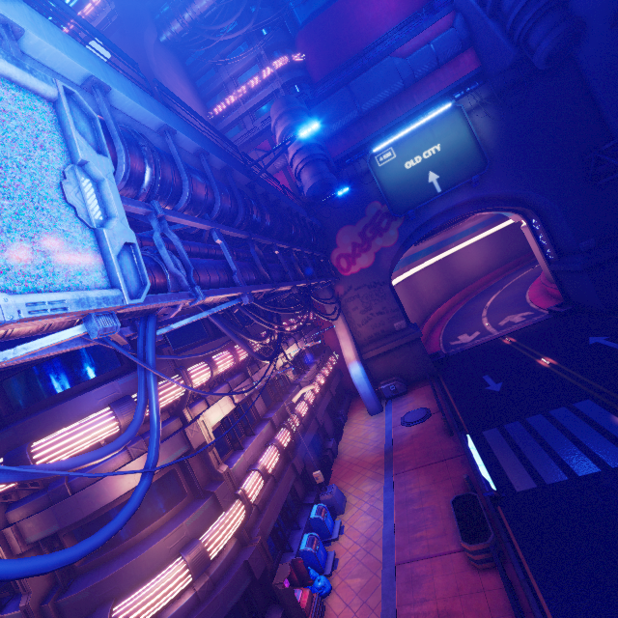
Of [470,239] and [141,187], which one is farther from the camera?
[470,239]

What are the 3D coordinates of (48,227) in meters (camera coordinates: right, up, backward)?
(-3.04, 0.95, -3.61)

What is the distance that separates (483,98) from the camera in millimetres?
22703

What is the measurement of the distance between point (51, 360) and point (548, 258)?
112 ft

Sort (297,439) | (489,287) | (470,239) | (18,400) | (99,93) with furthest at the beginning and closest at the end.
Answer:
(470,239) > (489,287) > (297,439) > (18,400) > (99,93)

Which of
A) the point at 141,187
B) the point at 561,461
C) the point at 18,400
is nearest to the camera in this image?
the point at 141,187

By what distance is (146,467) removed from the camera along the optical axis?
5.32m

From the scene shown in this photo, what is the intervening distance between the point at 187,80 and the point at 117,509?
145 feet

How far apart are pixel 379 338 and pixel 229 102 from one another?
33.2 metres

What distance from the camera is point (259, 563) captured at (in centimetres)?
1030

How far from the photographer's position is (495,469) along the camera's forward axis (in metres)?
13.2

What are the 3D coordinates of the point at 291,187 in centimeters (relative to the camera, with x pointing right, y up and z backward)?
(-169, 1147, -2925)

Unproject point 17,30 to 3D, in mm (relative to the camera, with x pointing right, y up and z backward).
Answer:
(-4339, 4152, -4605)

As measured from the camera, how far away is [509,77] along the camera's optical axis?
72.5ft

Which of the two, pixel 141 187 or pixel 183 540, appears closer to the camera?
pixel 141 187

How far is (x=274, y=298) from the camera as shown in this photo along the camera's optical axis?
13672 mm

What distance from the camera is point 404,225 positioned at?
83.1 feet

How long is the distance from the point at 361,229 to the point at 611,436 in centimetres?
1980

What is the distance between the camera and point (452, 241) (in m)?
53.5

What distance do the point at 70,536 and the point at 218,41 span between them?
44.3 m

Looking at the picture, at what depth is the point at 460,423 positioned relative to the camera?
17719 millimetres

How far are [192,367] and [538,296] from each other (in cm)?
3658

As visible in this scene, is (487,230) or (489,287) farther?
(487,230)
